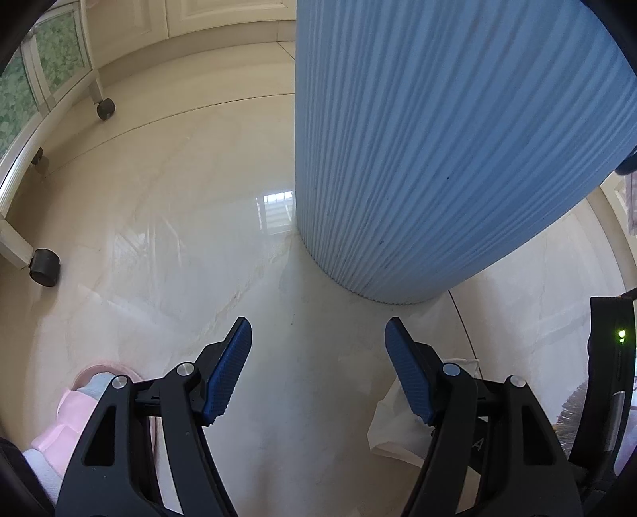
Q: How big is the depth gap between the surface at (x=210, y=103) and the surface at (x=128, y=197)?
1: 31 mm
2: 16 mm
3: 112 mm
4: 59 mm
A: 3
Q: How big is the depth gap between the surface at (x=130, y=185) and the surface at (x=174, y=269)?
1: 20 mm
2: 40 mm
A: 2
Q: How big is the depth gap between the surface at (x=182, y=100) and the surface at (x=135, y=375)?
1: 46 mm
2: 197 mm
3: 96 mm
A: 2
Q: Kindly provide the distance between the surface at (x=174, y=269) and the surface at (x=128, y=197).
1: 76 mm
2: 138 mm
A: 2
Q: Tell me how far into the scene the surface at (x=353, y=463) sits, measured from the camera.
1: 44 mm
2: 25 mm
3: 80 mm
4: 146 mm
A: 4
